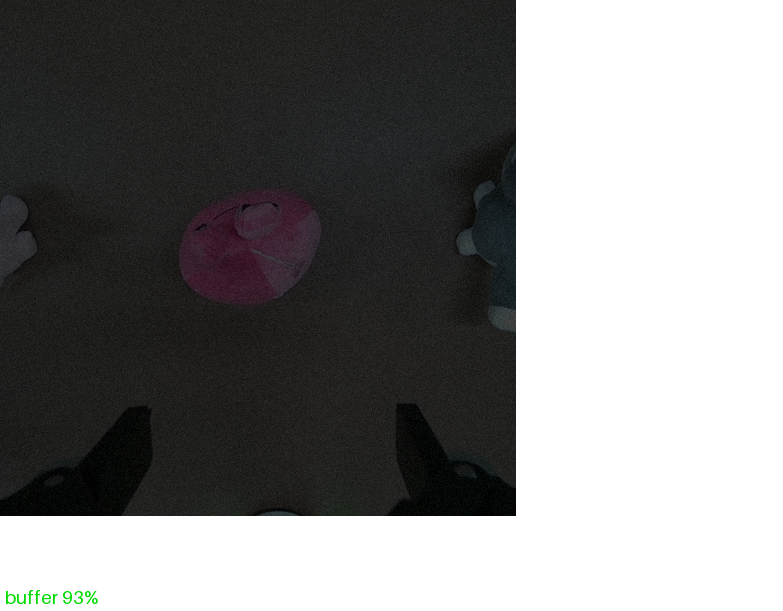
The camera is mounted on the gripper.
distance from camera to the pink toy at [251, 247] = 19 in
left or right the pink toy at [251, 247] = left
